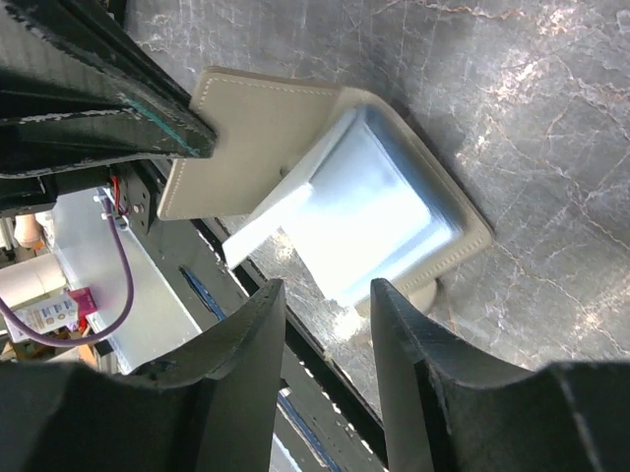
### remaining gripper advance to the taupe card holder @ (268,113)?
73 mm

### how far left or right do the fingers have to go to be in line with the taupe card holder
left by 26 mm

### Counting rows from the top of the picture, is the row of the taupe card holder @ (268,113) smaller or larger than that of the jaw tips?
smaller

